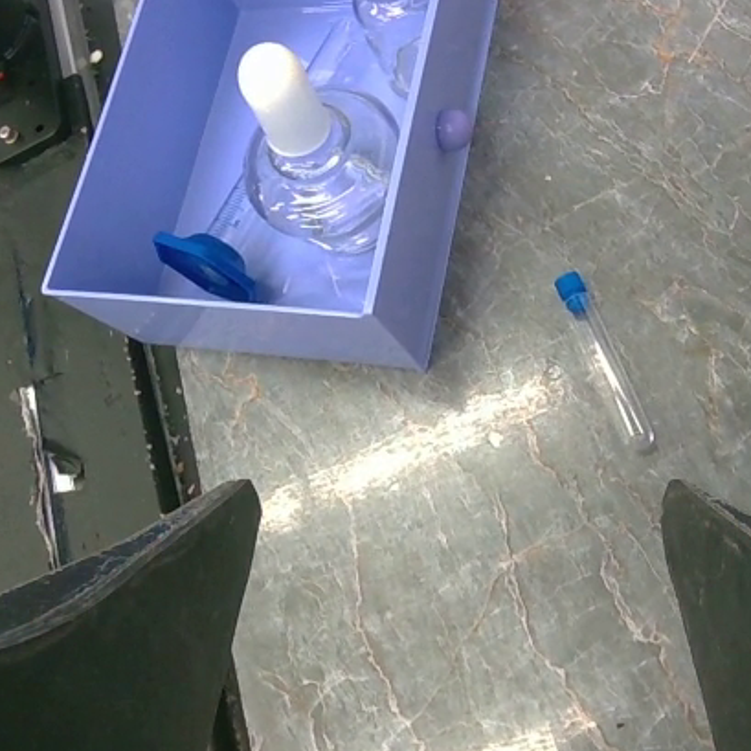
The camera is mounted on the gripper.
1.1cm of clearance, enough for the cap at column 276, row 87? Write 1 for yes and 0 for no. 0
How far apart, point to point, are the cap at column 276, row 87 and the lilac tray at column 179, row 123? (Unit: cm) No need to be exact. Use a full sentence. Measured point to point, the cap at column 276, row 87 and the lilac tray at column 179, row 123 are 15cm apart.
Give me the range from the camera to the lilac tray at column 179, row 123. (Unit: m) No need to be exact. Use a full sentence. In this image, the depth of the lilac tray at column 179, row 123 is roughly 0.40m.
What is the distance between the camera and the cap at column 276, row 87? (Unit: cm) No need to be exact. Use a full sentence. The cap at column 276, row 87 appears at a camera distance of 28cm.
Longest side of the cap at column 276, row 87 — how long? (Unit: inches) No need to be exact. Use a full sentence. The overall length of the cap at column 276, row 87 works out to 2in.
